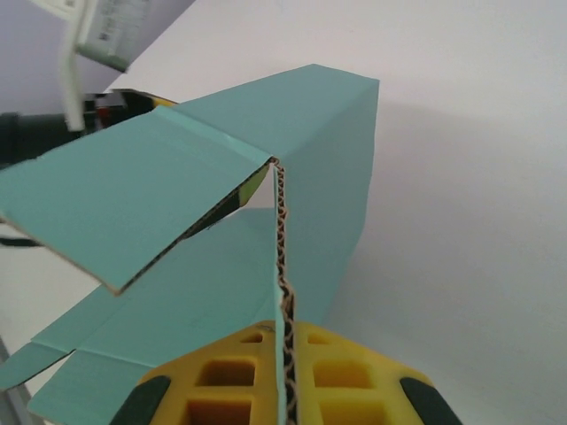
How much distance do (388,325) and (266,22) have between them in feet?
1.60

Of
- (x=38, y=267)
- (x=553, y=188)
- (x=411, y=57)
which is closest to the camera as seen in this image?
(x=553, y=188)

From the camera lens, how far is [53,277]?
397mm

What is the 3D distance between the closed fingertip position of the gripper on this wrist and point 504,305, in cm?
18.9

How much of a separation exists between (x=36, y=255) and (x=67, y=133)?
1.003 ft

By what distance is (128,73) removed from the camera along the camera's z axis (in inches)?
24.75

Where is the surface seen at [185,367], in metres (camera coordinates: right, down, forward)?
(-0.020, 0.031, 0.068)

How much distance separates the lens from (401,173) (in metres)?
0.30

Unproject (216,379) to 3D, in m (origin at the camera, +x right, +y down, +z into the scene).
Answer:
(-0.015, 0.035, 0.073)

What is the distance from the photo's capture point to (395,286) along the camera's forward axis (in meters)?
0.25

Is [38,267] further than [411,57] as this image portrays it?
Yes

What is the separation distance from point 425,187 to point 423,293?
0.09m

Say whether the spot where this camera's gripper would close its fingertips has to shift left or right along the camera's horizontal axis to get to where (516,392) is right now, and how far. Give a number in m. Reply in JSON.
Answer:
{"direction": "right", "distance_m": 0.130}

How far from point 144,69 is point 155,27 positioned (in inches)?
4.86

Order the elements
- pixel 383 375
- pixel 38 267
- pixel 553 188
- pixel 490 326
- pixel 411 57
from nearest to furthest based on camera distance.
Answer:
pixel 383 375, pixel 490 326, pixel 553 188, pixel 411 57, pixel 38 267

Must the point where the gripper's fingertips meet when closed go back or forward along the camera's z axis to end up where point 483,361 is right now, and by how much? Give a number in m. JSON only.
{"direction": "forward", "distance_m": 0.114}

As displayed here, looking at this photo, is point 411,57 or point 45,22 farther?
point 45,22

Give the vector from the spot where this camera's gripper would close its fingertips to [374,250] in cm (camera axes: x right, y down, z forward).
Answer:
(6.9, -0.6, 17.8)

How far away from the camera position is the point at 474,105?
310 mm

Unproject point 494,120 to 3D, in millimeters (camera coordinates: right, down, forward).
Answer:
(179, -78, 294)

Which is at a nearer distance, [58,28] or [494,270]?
[494,270]

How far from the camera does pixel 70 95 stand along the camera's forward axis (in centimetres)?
19.7

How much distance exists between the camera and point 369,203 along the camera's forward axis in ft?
0.97

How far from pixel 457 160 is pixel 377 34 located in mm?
217

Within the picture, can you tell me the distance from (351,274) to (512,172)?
0.482ft

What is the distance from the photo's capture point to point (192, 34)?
0.61 m

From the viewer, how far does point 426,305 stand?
0.24 meters
